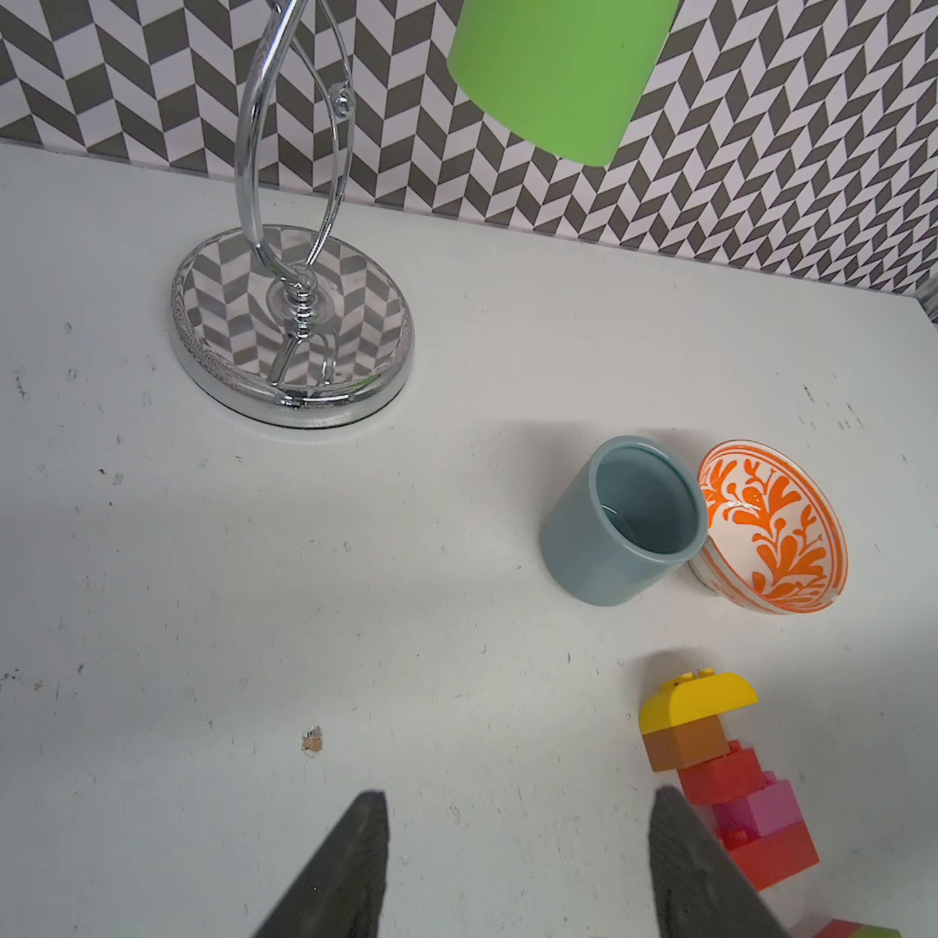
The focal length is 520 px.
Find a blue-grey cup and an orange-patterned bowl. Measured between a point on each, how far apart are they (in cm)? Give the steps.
Blue-grey cup: at (621, 503), depth ≈ 33.7 cm
Orange-patterned bowl: at (772, 558), depth ≈ 37.6 cm
Offset across the image ≈ 12.2 cm
Depth offset = 37.6 - 33.7 = 3.9 cm
Straight-line distance = √(offset across the image² + depth offset²) = √(12.2² + 3.9²) = 12.8 cm
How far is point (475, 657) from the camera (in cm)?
29.4
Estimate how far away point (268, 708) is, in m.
0.250
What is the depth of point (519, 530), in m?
0.340
